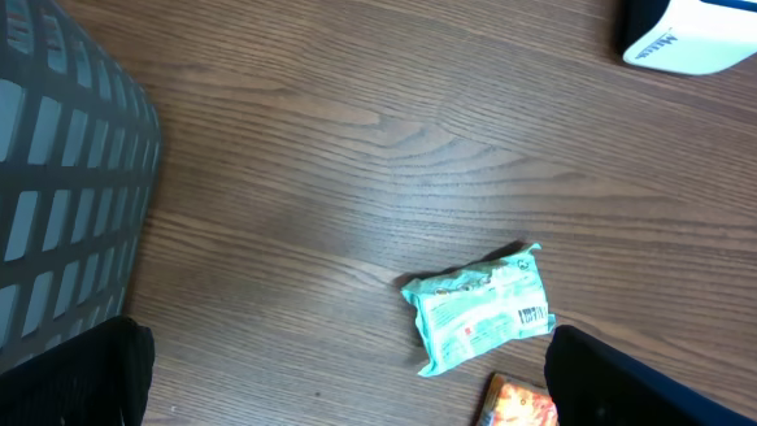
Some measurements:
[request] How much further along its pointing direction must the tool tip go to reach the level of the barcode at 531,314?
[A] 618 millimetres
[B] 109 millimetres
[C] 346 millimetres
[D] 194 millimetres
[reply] D
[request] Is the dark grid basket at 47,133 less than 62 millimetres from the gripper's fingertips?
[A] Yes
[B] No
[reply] B
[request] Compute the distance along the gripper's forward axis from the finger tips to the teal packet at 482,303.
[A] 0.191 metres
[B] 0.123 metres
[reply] A
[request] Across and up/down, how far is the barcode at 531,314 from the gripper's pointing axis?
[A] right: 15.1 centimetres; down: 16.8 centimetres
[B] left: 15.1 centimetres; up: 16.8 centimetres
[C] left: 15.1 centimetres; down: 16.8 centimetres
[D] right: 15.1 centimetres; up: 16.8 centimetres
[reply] A
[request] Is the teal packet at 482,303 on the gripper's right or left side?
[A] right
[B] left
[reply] A
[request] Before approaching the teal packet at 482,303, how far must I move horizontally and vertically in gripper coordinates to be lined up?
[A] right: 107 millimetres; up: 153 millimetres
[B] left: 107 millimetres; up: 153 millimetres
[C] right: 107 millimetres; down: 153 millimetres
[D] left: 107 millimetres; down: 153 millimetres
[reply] C
